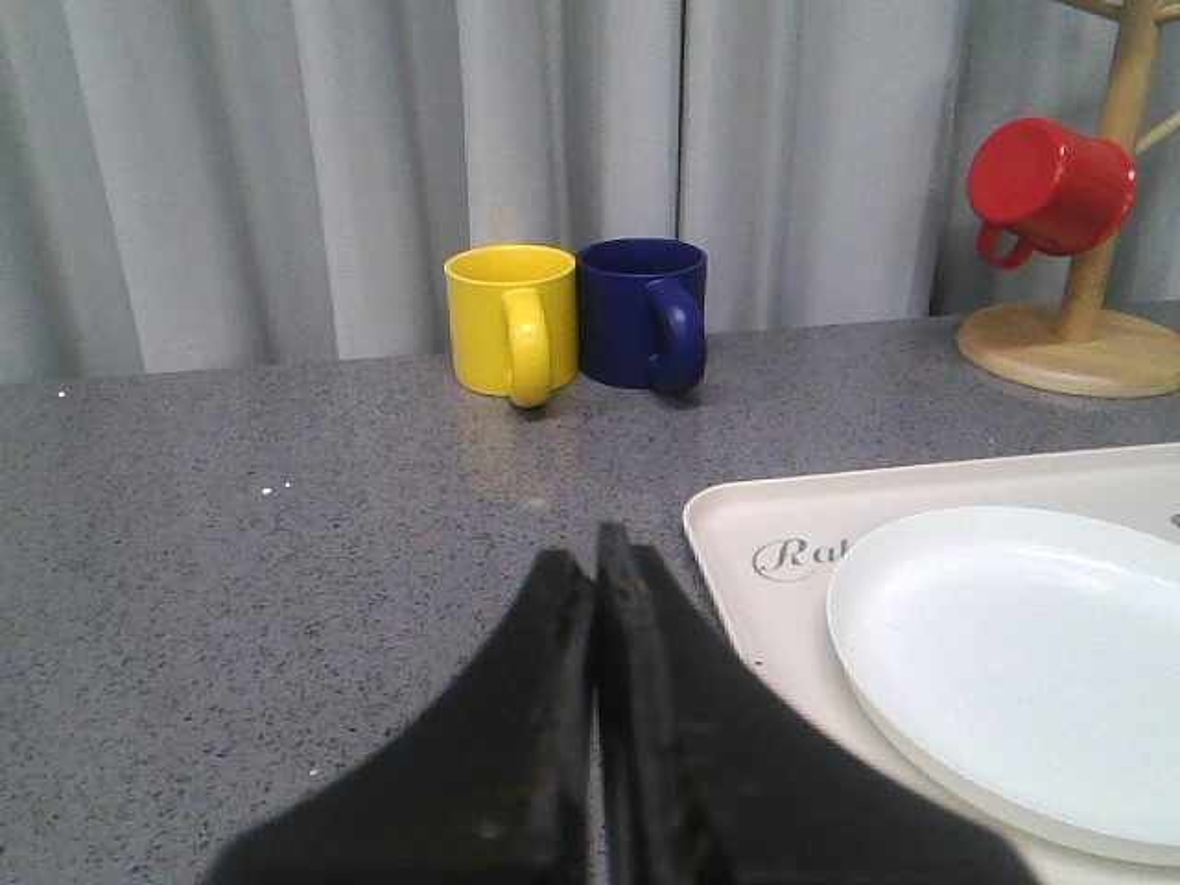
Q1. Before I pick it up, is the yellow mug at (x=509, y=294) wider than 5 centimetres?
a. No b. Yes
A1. b

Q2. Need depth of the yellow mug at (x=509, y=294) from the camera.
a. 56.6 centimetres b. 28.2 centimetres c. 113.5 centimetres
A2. a

